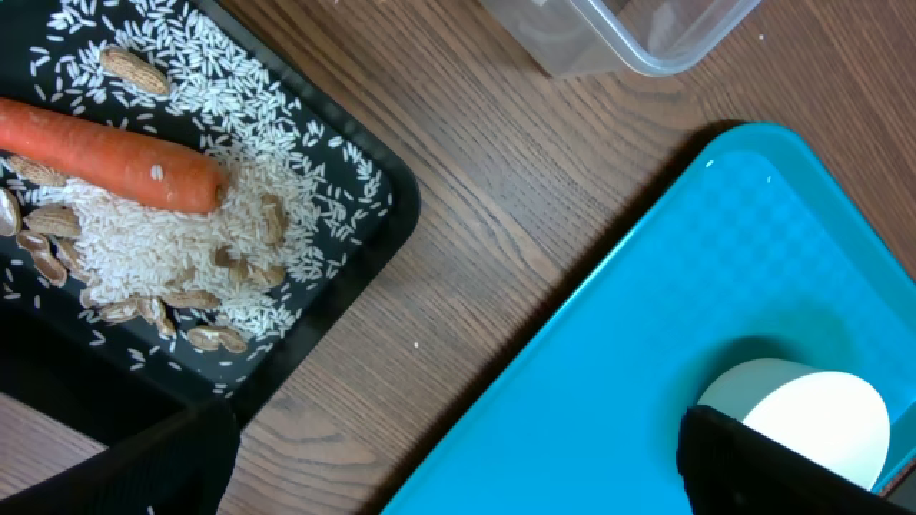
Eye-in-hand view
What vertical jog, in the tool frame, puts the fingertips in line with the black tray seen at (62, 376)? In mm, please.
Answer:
The gripper's vertical error to the black tray seen at (62, 376), expressed in its own frame, is 75 mm down.
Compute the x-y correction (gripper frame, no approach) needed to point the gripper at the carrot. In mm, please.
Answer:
The move is 146 mm to the left and 25 mm up.
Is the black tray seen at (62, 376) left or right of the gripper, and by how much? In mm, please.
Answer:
190 mm to the left, roughly.
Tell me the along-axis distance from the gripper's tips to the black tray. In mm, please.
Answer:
Estimated 101 mm.
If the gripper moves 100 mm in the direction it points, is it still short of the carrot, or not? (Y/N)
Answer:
Y
